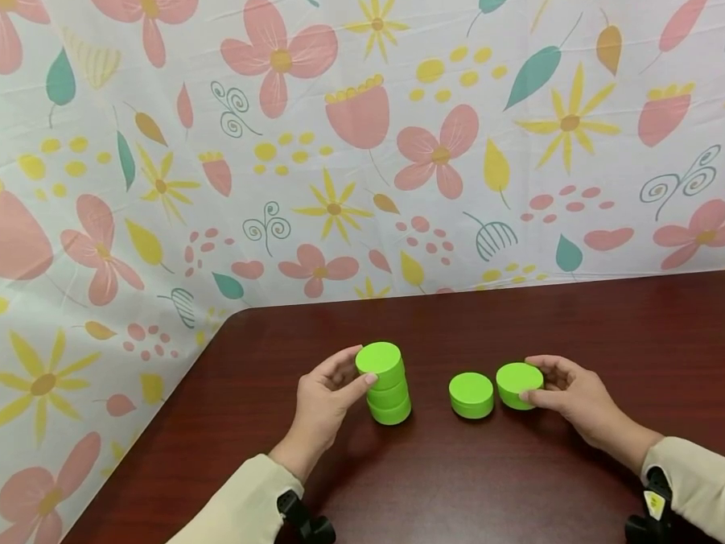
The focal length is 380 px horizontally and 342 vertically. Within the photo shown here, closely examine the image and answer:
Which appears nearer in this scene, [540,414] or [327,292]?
[540,414]

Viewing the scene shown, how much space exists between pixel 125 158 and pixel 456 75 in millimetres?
460

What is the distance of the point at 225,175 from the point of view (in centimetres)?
64.1

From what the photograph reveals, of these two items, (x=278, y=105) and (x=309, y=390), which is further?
(x=278, y=105)

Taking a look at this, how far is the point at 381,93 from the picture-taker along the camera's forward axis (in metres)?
0.506

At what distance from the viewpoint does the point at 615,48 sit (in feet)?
1.393

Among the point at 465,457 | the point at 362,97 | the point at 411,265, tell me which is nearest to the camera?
the point at 465,457

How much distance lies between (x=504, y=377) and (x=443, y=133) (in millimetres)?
376

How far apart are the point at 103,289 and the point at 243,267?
296 mm

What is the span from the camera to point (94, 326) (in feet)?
1.507

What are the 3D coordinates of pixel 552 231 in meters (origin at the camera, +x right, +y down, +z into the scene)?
(0.308, -0.073, 0.602)

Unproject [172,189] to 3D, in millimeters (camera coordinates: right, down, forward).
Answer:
(-314, -153, 657)

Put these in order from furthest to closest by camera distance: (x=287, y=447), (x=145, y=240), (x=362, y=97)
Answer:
(x=145, y=240) → (x=362, y=97) → (x=287, y=447)

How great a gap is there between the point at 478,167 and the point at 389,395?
382 millimetres

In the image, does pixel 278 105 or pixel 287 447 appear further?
pixel 278 105

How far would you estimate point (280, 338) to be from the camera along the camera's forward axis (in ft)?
2.400

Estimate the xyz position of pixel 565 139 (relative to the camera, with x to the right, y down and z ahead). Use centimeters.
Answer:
(27.7, -20.1, 50.7)

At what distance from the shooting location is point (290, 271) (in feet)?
2.430

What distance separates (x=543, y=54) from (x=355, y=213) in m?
0.341

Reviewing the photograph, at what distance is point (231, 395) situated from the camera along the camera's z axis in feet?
1.961

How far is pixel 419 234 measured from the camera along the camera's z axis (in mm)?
645

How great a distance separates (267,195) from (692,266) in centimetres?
72.5

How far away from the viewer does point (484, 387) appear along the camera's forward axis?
46.1 centimetres
